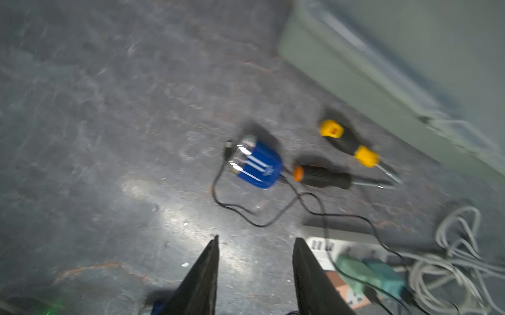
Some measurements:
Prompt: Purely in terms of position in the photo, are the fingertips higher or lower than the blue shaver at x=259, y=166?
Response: lower

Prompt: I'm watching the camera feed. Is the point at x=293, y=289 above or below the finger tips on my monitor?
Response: below

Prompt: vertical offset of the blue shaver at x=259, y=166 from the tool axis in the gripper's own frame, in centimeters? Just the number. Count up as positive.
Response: -2.8

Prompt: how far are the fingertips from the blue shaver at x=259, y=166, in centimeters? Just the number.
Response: 13.5

